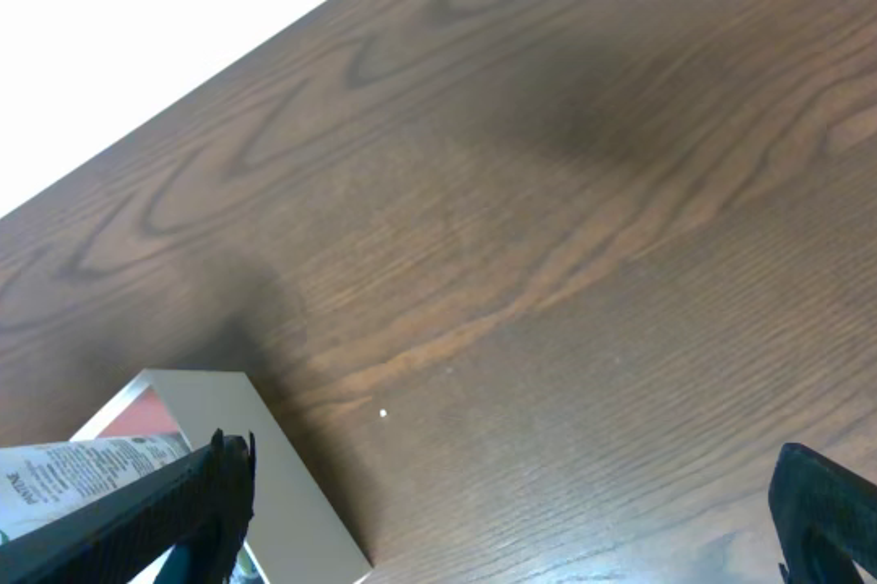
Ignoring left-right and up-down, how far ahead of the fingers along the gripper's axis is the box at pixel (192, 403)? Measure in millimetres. 219
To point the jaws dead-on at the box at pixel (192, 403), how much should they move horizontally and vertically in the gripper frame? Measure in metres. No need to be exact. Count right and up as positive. -0.22, -0.15
